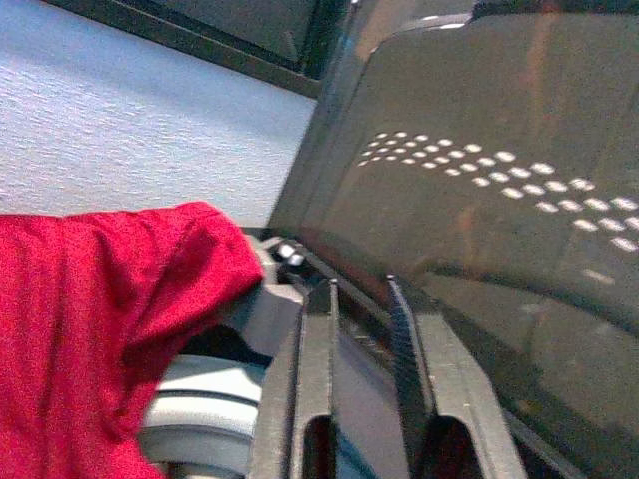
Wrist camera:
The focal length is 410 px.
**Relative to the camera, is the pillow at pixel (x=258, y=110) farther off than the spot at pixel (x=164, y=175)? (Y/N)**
no pillow visible

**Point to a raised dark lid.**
(x=500, y=151)

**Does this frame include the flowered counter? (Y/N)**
N

